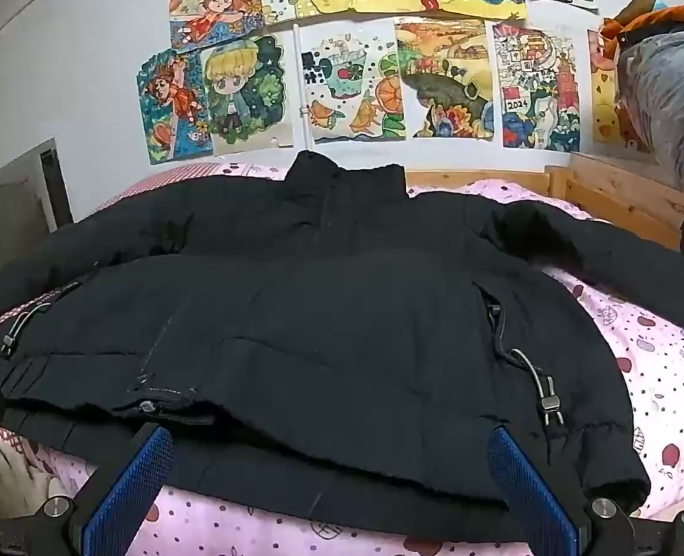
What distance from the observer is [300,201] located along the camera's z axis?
660 millimetres

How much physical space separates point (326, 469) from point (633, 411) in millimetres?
189

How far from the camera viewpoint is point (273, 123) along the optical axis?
3.317 feet

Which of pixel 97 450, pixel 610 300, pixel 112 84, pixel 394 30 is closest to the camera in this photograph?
pixel 97 450

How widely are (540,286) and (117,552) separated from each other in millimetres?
357

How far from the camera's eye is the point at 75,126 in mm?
1069

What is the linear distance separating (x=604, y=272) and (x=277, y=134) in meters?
0.92

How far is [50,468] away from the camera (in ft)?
0.68

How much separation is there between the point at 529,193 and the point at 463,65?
17.58 inches

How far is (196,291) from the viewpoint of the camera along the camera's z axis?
233mm

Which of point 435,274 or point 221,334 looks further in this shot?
point 435,274

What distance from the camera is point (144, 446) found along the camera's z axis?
0.275 feet

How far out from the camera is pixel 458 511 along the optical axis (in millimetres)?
136

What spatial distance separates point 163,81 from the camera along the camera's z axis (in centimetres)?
97.9

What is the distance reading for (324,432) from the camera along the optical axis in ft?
0.51

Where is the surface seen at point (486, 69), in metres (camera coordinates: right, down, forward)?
(0.398, -0.584, 0.865)

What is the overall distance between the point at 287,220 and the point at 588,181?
0.76 meters

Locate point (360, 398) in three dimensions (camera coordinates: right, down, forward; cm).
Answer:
(0.9, 5.7, 17.0)

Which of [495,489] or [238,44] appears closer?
[495,489]

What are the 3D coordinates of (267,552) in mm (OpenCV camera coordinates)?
(-34, 127, 138)

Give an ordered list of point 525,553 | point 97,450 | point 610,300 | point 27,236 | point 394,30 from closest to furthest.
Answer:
point 525,553
point 97,450
point 610,300
point 394,30
point 27,236

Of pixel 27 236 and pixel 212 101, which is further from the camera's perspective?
pixel 27 236
